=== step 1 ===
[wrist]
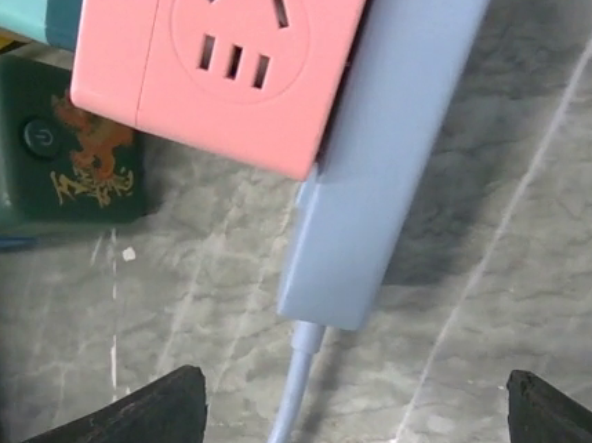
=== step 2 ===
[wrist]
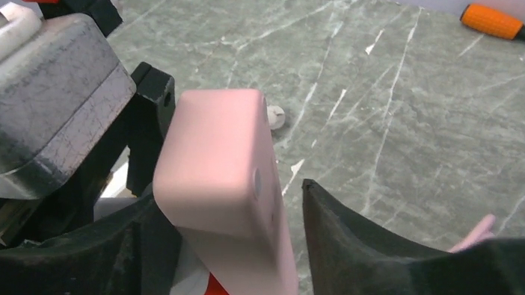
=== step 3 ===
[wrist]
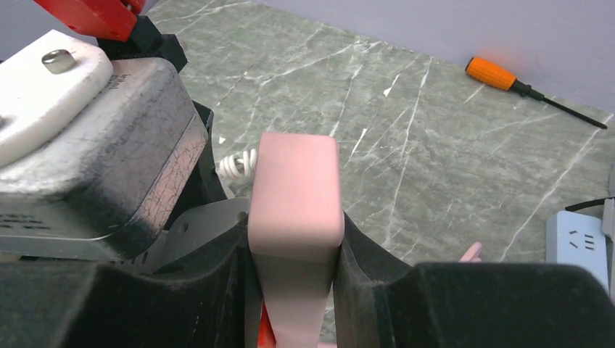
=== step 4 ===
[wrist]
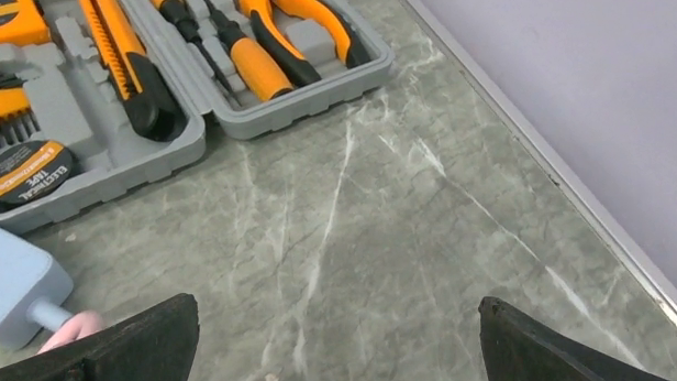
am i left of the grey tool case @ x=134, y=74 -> no
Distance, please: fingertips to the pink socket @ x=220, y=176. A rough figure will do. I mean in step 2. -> 60 millimetres from the fingertips.
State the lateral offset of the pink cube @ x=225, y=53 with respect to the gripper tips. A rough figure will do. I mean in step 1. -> It's 29 millimetres left.
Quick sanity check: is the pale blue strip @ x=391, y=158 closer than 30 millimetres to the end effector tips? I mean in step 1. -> no
